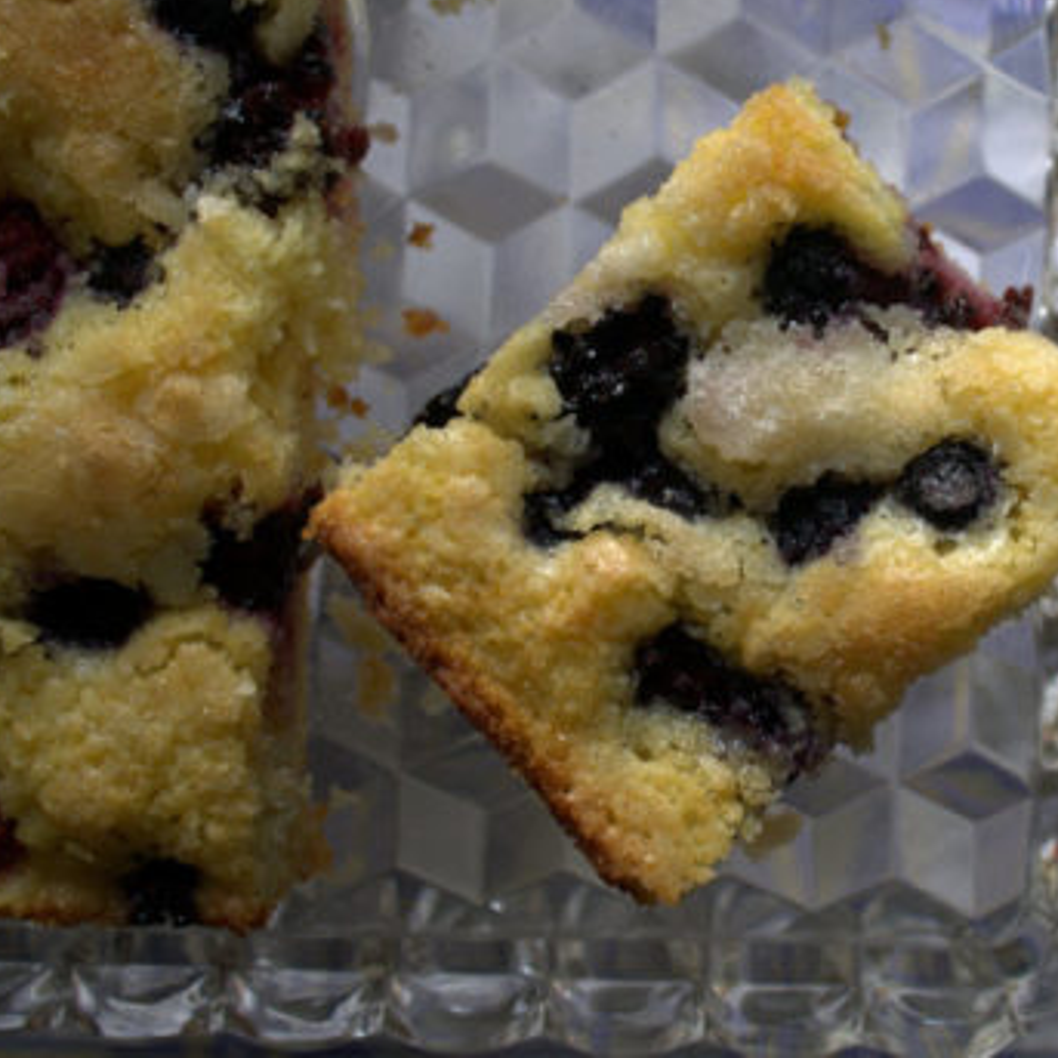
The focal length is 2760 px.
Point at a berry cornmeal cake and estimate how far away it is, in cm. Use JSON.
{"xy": [732, 498], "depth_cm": 34.0}
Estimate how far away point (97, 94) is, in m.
0.336
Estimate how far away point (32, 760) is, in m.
0.337
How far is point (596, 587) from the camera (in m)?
0.333
